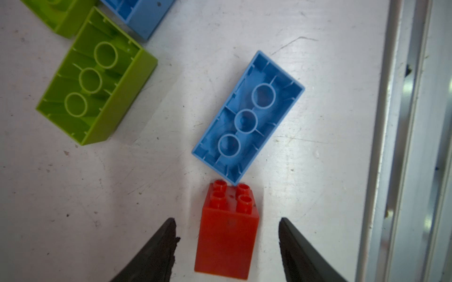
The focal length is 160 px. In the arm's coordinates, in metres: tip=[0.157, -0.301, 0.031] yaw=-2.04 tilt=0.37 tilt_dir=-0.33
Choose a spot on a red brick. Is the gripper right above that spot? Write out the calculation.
Red brick: at (227, 242)
Spot straight below the gripper: (226, 229)
Gap right in the picture: about 0.000 m
Gap up in the picture: about -0.003 m
Picture right, in the arm's axes = (cos(yaw), sin(yaw)) = (cos(-2.04), sin(-2.04)) = (-0.452, -0.892)
Picture up, in the arm's axes = (-sin(yaw), cos(yaw)) = (0.892, -0.452)
Move = gap right * picture right + gap up * picture up = 0.000 * (-0.452, -0.892) + (-0.003) * (0.892, -0.452) = (-0.003, 0.001) m
Target = tip + move = (0.157, -0.301) + (-0.003, 0.001) = (0.154, -0.300) m
Length of the move = sqrt((-0.003)^2 + 0.001^2) = 0.003 m
Lined up (within 0.02 m)? 0.003 < 0.02, so yes
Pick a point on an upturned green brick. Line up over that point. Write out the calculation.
Upturned green brick: at (96, 78)
Spot straight below the gripper: (226, 229)
Gap right in the picture: about -0.076 m
Gap up in the picture: about 0.083 m
Picture right, in the arm's axes = (cos(yaw), sin(yaw)) = (cos(-2.04), sin(-2.04)) = (-0.452, -0.892)
Picture up, in the arm's axes = (-sin(yaw), cos(yaw)) = (0.892, -0.452)
Move = gap right * picture right + gap up * picture up = -0.076 * (-0.452, -0.892) + 0.083 * (0.892, -0.452) = (0.108, 0.030) m
Target = tip + move = (0.157, -0.301) + (0.108, 0.030) = (0.265, -0.271) m
Length of the move = sqrt(0.108^2 + 0.030^2) = 0.112 m
Lined up already (within 0.02 m)? 0.112 >= 0.02, so no
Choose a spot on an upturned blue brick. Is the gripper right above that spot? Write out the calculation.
Upturned blue brick: at (248, 117)
Spot straight below the gripper: (226, 229)
Gap right in the picture: about 0.012 m
Gap up in the picture: about 0.062 m
Picture right, in the arm's axes = (cos(yaw), sin(yaw)) = (cos(-2.04), sin(-2.04)) = (-0.452, -0.892)
Picture up, in the arm's axes = (-sin(yaw), cos(yaw)) = (0.892, -0.452)
Move = gap right * picture right + gap up * picture up = 0.012 * (-0.452, -0.892) + 0.062 * (0.892, -0.452) = (0.050, -0.039) m
Target = tip + move = (0.157, -0.301) + (0.050, -0.039) = (0.207, -0.340) m
Length of the move = sqrt(0.050^2 + (-0.039)^2) = 0.063 m
Lined up (within 0.02 m)? 0.063 >= 0.02, so no
